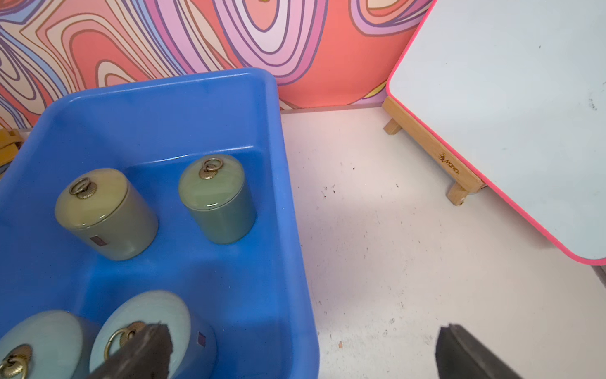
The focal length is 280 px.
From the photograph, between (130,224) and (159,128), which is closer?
(130,224)

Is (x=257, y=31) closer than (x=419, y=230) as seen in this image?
No

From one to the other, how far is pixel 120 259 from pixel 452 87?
0.508 m

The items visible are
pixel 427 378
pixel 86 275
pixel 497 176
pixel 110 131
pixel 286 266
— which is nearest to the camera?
pixel 286 266

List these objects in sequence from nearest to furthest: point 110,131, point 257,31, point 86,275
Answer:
point 86,275 < point 110,131 < point 257,31

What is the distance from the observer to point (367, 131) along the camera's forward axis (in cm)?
50.0

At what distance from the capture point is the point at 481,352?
0.257 ft

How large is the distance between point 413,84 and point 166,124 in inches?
15.58

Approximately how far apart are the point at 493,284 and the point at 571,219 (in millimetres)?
105

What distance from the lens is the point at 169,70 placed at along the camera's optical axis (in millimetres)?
520

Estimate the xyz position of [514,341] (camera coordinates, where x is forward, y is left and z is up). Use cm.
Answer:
(29.7, -22.9, -15.2)

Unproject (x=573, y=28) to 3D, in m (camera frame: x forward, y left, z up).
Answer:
(0.287, -0.290, 0.161)

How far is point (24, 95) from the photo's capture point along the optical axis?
0.545 meters

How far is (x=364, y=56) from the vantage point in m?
0.508

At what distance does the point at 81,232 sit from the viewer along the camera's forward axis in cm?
32.5

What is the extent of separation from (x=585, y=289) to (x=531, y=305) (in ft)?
0.242

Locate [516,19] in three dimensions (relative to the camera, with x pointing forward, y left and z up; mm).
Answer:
(326, -260, 192)

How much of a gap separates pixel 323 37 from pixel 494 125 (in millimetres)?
304

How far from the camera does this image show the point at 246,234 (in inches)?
15.33

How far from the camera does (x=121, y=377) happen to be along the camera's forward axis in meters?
0.073

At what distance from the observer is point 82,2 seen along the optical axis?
0.438m

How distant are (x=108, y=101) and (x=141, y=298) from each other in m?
0.292

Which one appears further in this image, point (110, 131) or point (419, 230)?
point (110, 131)
